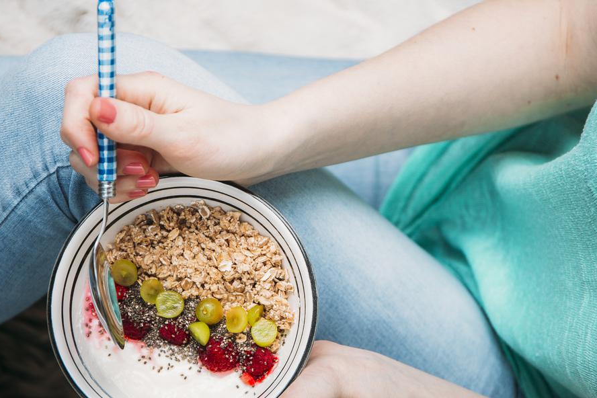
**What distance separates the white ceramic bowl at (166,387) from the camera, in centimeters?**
That's 47.0 cm.

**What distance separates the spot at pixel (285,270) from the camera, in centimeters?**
That's 45.6 cm.

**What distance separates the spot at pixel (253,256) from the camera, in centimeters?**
That's 45.7 cm.

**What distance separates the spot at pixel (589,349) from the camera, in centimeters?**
That's 43.8 cm.

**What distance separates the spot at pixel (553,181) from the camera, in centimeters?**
That's 45.6 cm.

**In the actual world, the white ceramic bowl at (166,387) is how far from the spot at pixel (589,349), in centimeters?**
Estimated: 24.0 cm.

